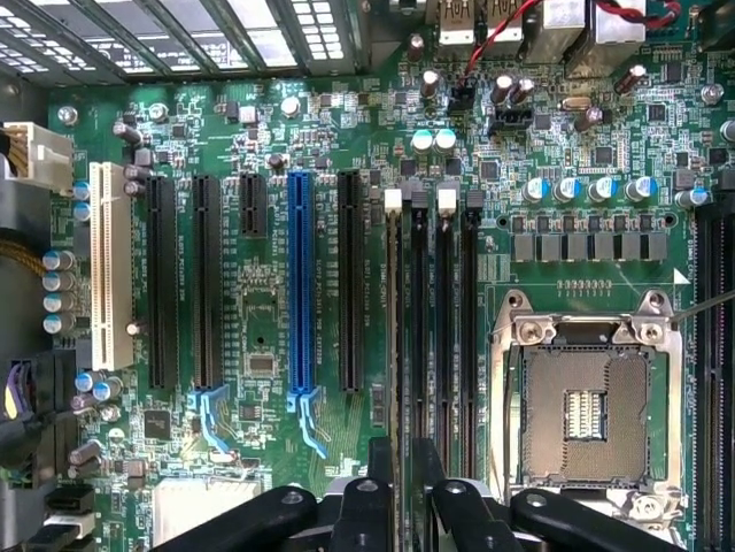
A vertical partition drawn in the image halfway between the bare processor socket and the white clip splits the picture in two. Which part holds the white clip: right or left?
Left

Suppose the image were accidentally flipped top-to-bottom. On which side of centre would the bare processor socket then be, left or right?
Right

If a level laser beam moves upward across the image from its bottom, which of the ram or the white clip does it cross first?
The ram

